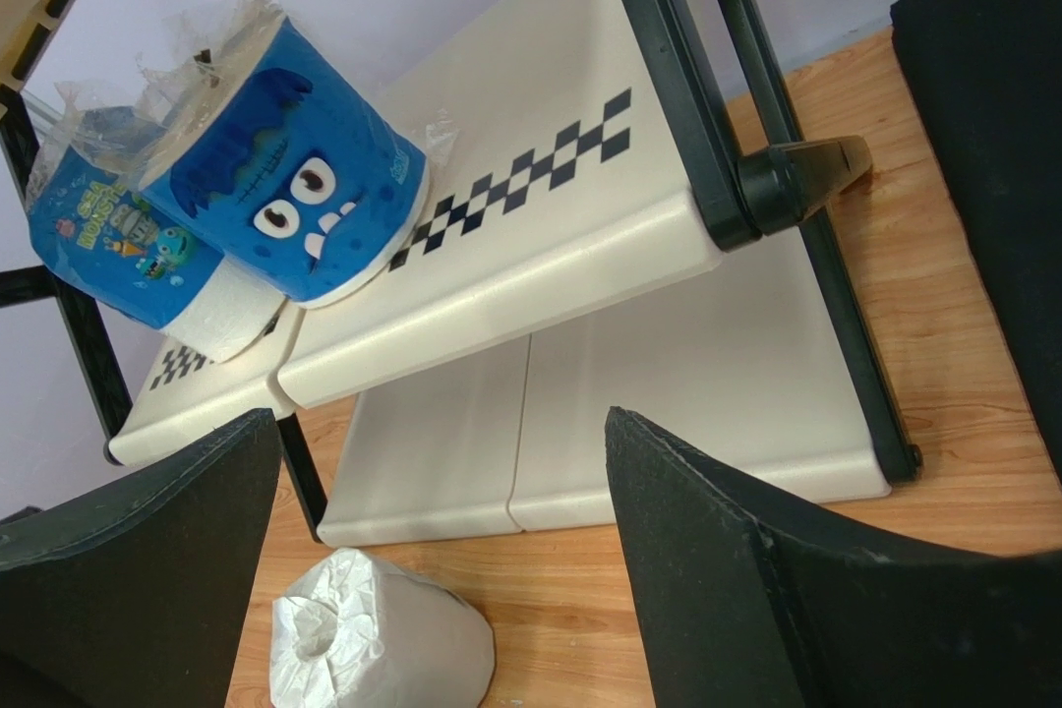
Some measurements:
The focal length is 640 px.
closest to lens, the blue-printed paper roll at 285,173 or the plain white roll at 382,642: blue-printed paper roll
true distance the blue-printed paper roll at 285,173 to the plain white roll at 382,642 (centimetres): 26.1
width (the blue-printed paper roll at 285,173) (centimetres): 11.4
